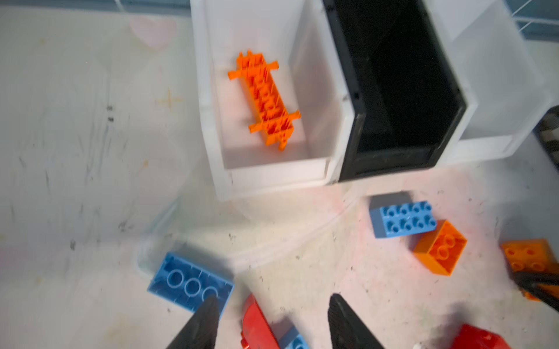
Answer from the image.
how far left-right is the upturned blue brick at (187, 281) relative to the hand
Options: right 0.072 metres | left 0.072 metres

left 0.072 metres

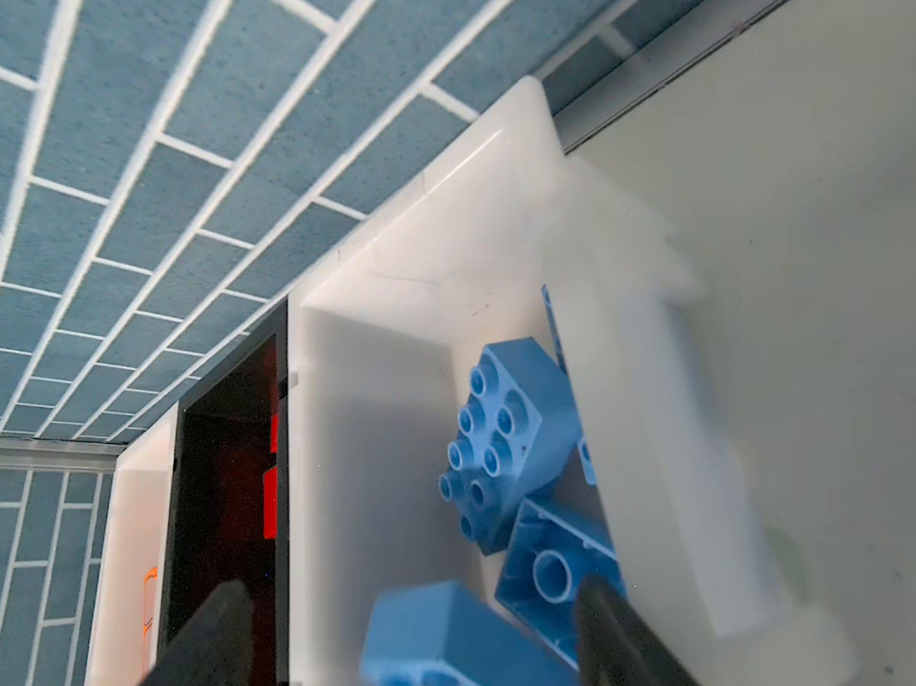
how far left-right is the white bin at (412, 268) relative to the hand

right 0.003 metres

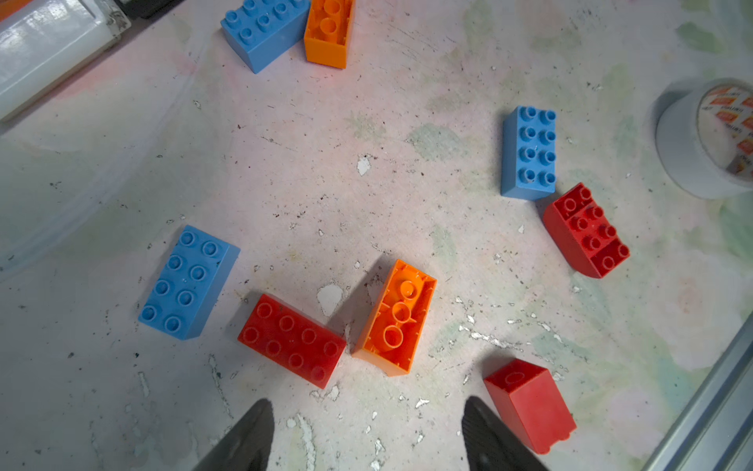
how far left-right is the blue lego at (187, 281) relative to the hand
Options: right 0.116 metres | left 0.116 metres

left 0.116 metres

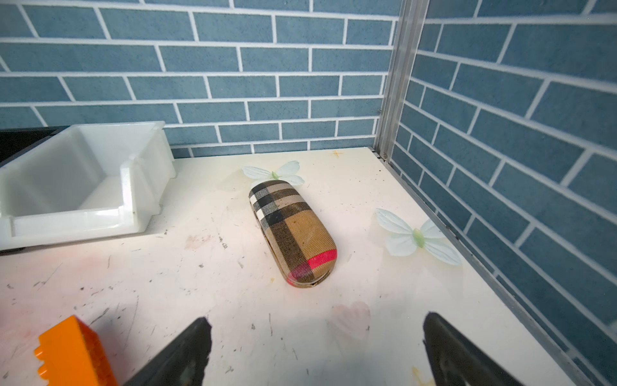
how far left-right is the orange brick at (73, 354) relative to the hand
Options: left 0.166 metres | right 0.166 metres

left 0.166 metres

